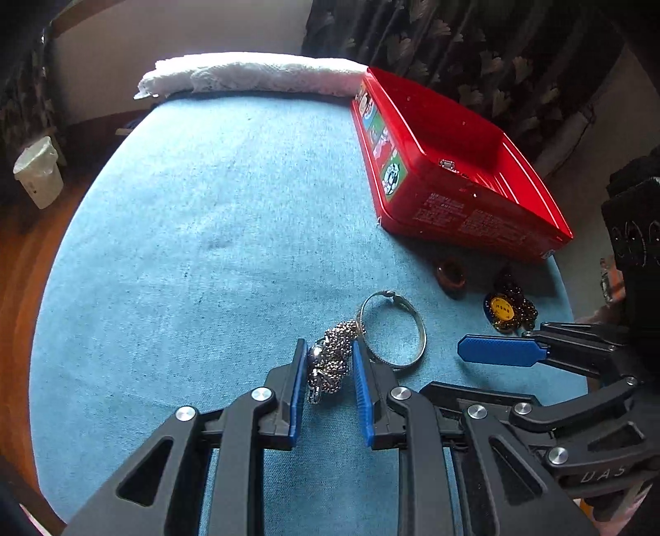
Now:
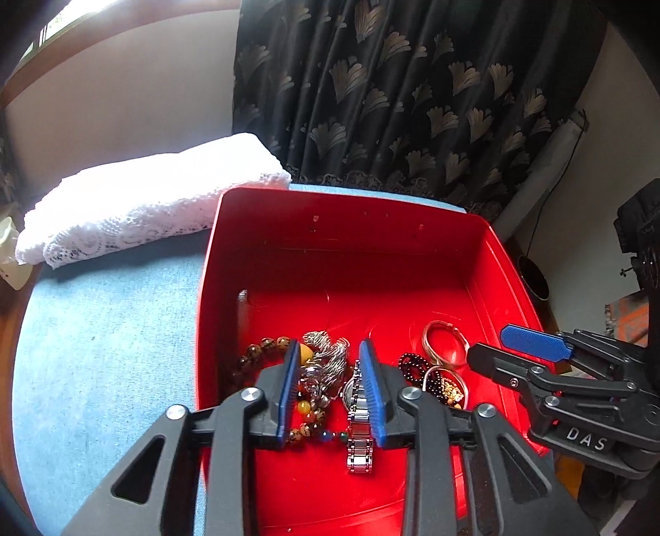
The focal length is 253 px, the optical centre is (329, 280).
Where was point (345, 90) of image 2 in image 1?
[395, 57]
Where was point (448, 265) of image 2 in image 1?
[478, 157]
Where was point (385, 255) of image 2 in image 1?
[441, 137]
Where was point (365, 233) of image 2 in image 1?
[433, 118]
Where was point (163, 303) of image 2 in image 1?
[313, 114]
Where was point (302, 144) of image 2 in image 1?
hidden
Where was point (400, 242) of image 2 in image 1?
[451, 131]
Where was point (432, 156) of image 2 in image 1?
hidden
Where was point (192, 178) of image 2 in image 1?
[328, 65]
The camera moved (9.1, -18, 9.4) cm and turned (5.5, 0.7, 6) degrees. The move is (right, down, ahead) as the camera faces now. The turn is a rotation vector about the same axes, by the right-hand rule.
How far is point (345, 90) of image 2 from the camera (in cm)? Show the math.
Match in image 1: (395, 57)
Lens distortion: too large to triangulate
Estimated depth ≈ 54.4 cm
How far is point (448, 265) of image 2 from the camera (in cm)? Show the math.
Match in image 1: (478, 157)
Lens distortion: too large to triangulate
Estimated depth ≈ 26.3 cm
